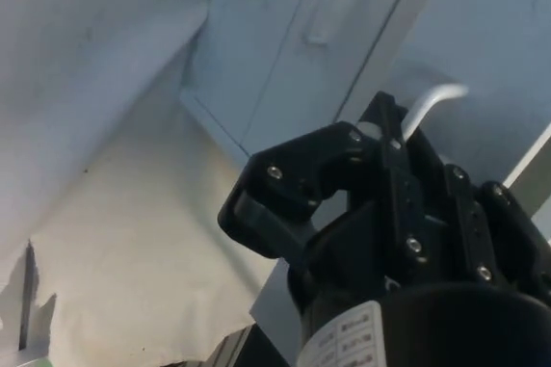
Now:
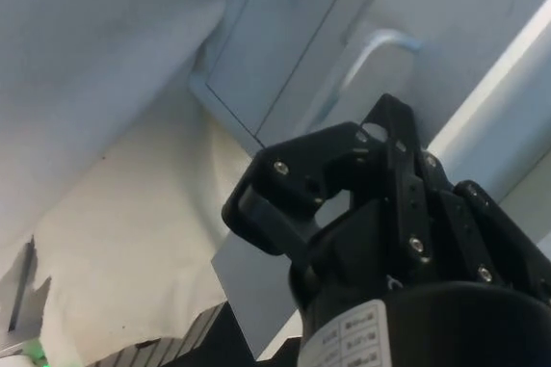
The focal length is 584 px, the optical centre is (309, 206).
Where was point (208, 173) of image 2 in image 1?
[213, 189]
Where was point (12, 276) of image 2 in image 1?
[14, 294]
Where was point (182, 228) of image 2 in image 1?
[193, 246]
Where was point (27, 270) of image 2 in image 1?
[30, 284]
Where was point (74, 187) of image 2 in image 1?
[68, 202]
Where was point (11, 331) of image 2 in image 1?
[21, 350]
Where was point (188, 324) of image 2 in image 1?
[212, 346]
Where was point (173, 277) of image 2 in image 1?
[191, 297]
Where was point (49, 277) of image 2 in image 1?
[54, 294]
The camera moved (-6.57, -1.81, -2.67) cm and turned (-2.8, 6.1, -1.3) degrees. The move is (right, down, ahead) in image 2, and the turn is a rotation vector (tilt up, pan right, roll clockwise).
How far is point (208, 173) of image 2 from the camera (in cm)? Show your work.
In image 1: (213, 189)
Lens distortion: small
With the camera's turn undone = (213, 189) rotated by (2.8, -6.1, 1.3) degrees = (148, 157)
Parallax in x = 148 - 208 = -60 px
Pixels from centre = 148 - 309 = -161 px
Depth = (focal length · move right - pixels from centre · move ahead) / parallax = (584 · (-6.57) - (-161) · (-2.67)) / (-60) = (-3836.88 - 429.87) / (-60) = -4266.75 / (-60) = 71.1 cm
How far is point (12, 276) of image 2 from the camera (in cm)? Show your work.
In image 1: (14, 294)
Lens distortion: small
With the camera's turn undone = (14, 294) rotated by (2.8, -6.1, 1.3) degrees = (-68, 262)
Parallax in x = -68 - 12 = -80 px
Pixels from centre = -68 - 309 = -377 px
Depth = (focal length · move right - pixels from centre · move ahead) / parallax = (584 · (-6.57) - (-377) · (-2.67)) / (-80) = (-3836.88 - 1006.59) / (-80) = -4843.47 / (-80) = 60.5 cm
